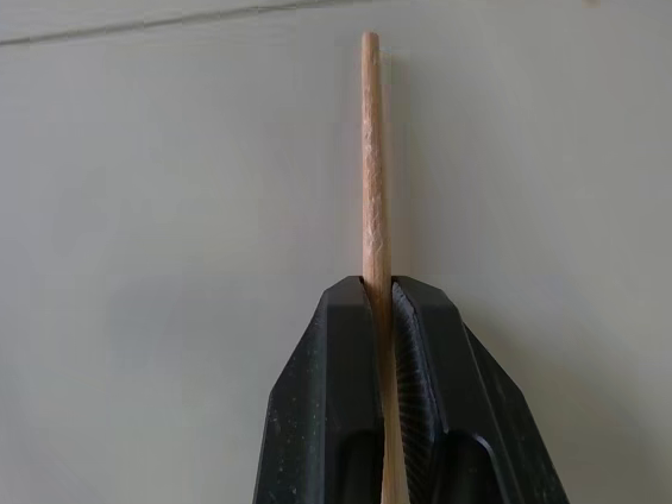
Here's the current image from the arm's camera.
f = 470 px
Pixel (594, 313) is less than 3 inches from camera, true? Reply YES or NO.
NO.
Pixel (6, 348) is less than 2 inches from camera, true? Reply YES or NO.
NO.
Pixel (406, 316) is less than 2 inches from camera, true? Reply YES or NO.
NO.
Pixel (184, 295) is less than 3 inches from camera, true? Reply YES or NO.
NO.
Pixel (324, 61) is less than 7 inches from camera, true? Reply YES or NO.
YES.
Pixel (26, 339) is less than 7 inches from camera, true? Reply YES or NO.
YES.
2.3 inches — is pixel (290, 58) closer than that to the camera? Reply YES or NO.
NO.
